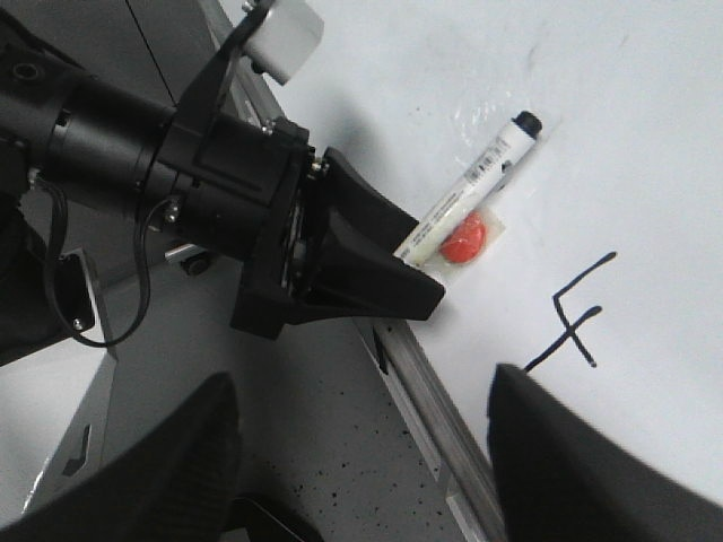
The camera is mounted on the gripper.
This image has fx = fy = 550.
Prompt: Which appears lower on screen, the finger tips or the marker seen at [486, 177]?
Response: The finger tips

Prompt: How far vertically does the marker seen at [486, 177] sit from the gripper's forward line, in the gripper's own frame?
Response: Up: 12 millimeters

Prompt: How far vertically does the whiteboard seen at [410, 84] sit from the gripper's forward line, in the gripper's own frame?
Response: Up: 52 millimeters

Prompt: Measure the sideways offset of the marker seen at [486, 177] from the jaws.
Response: Right: 62 millimeters

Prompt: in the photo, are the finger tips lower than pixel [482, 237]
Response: Yes

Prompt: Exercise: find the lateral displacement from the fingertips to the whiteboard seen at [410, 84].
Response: Right: 30 millimeters

